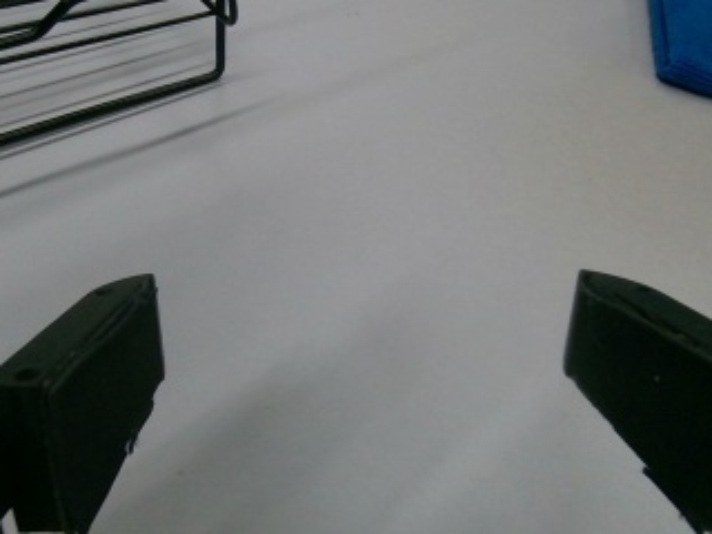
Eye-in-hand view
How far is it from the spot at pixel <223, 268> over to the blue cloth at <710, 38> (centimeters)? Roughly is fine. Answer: Around 33 cm
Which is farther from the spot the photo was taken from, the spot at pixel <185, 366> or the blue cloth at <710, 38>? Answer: The blue cloth at <710, 38>
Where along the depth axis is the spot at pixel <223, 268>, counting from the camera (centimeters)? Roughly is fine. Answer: Around 16 cm
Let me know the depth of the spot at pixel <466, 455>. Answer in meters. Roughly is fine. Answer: Around 0.13 m
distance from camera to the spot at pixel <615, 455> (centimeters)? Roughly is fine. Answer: Around 14 cm
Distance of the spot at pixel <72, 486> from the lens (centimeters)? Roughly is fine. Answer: Around 6 cm
